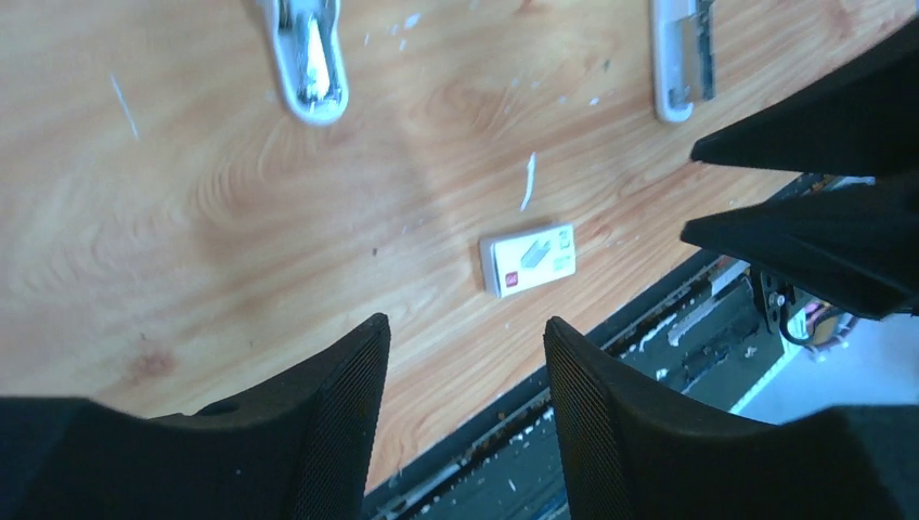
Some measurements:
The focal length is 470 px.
* **gripper opening for the small white staple box:** 0.032m.
* **camera range to the white scrap at x=531, y=165:** 0.276m.
* **distance from the white scrap at x=531, y=165 to the small white staple box at x=528, y=259:** 0.058m.
